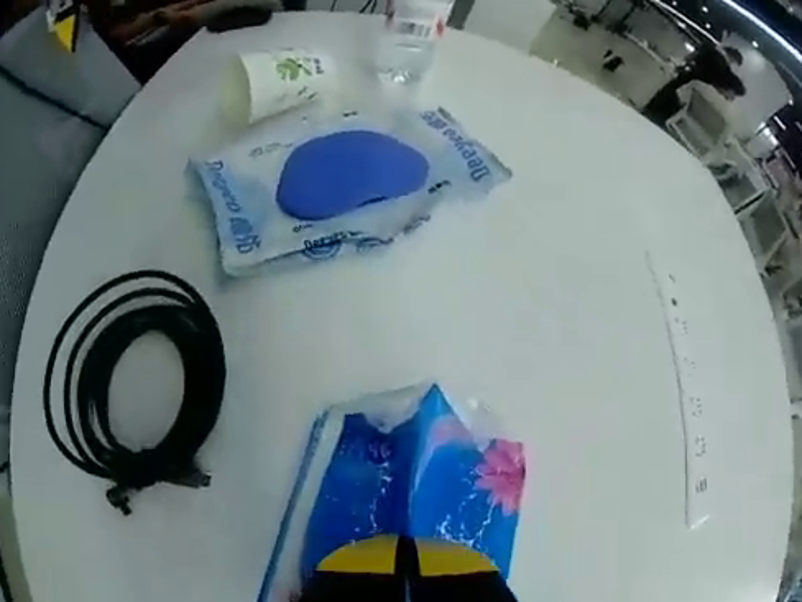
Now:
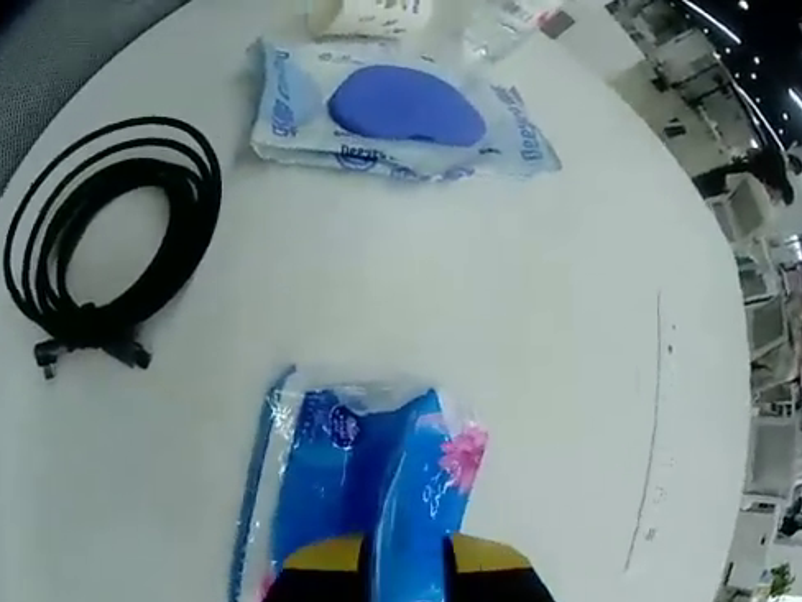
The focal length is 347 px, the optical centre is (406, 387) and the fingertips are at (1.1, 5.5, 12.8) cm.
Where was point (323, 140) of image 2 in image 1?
[285, 243]
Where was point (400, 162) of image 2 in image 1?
[361, 234]
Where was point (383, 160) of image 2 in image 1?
[346, 239]
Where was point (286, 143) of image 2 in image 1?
[254, 259]
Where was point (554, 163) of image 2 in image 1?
[503, 173]
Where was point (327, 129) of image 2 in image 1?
[286, 227]
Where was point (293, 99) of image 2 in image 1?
[244, 207]
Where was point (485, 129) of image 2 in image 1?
[428, 165]
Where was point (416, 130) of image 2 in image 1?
[365, 195]
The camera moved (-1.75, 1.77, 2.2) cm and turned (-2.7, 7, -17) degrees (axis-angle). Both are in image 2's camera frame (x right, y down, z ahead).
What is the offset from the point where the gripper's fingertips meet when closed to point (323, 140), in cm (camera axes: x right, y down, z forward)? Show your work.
In image 1: (285, 243)
Lens distortion: too large to triangulate
Estimated depth ≈ 14.9 cm
Right of the camera ≈ -4.5 cm
Down from the camera ≈ -13.4 cm
Offset = (right, down, depth) − fingertips = (-4.5, -13.4, 14.9) − (1.1, 5.5, 12.8) = (-5.6, -18.9, 2.1) cm
Between the fingers? no
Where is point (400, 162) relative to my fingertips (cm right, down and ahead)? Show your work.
In image 1: (361, 234)
Lens distortion: too large to triangulate
Estimated depth ≈ 17.1 cm
Right of the camera ≈ -0.4 cm
Down from the camera ≈ -13.1 cm
Offset = (right, down, depth) − fingertips = (-0.4, -13.1, 17.1) − (1.1, 5.5, 12.8) = (-1.5, -18.6, 4.3) cm
Between the fingers? no
